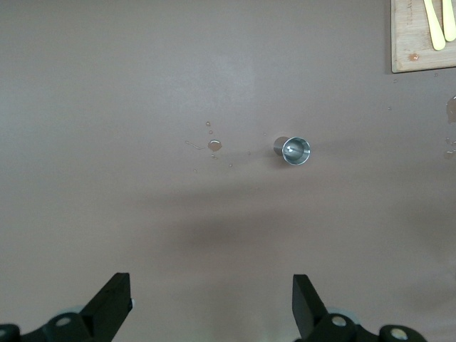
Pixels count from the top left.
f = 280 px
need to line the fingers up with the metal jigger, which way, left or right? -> From what I can see, right.
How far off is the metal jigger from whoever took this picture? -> 512 mm.
